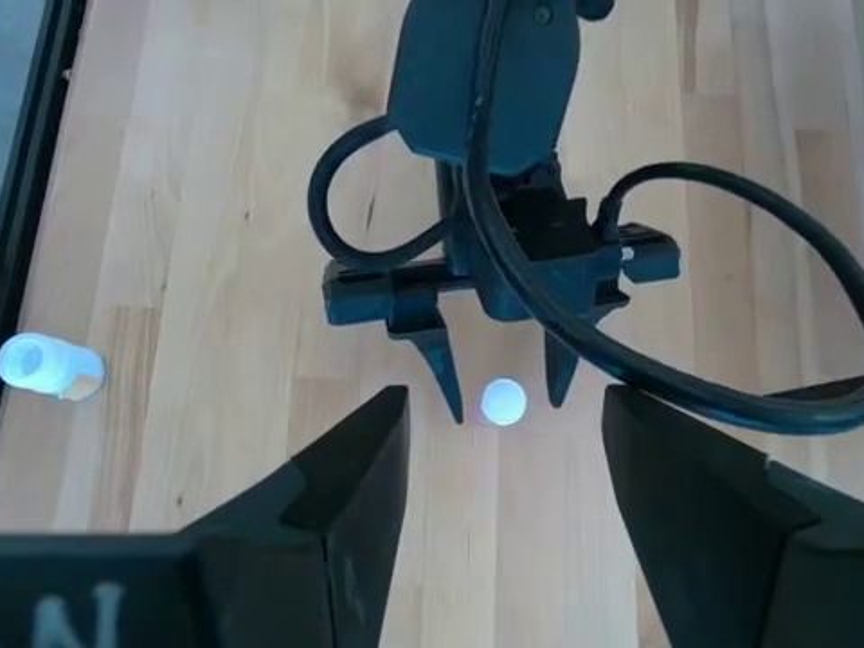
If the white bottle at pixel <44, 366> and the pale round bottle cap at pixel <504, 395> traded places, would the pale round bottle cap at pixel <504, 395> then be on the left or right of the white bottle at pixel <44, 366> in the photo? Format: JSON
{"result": "left"}
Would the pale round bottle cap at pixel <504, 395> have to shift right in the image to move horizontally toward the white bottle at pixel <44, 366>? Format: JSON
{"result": "no"}
